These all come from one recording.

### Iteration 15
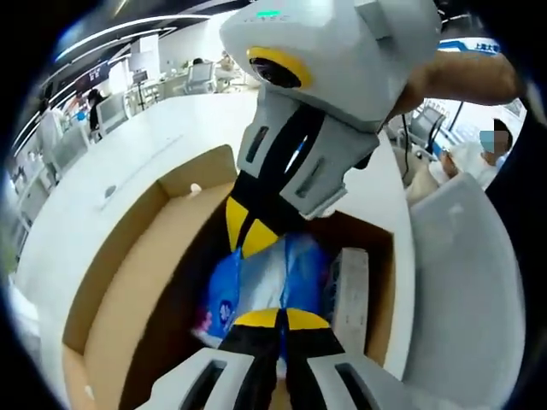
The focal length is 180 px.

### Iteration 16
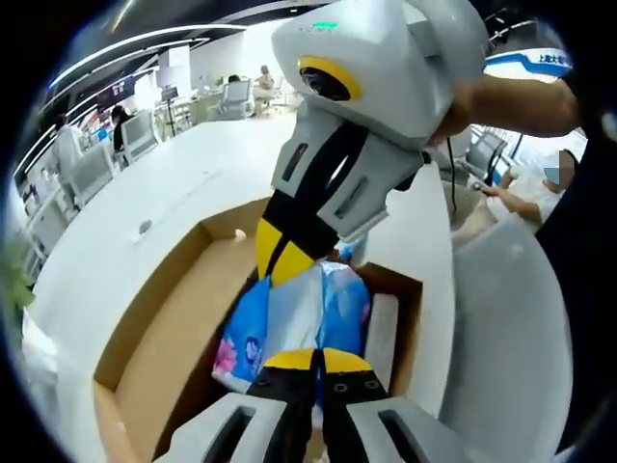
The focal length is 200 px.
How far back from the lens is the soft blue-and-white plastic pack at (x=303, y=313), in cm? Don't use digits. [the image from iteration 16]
thirteen centimetres

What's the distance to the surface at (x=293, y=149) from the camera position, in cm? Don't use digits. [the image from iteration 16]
eleven centimetres

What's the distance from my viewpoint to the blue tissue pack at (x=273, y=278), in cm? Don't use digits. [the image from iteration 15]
thirteen centimetres

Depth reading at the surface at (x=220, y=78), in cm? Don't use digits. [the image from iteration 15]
two hundred seventy centimetres

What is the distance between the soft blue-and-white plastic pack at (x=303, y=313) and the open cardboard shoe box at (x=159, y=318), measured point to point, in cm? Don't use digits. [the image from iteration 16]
twenty-one centimetres

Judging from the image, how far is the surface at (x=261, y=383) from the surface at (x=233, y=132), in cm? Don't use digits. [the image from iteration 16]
eighty-six centimetres

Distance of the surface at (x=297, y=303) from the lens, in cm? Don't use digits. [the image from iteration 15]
twelve centimetres

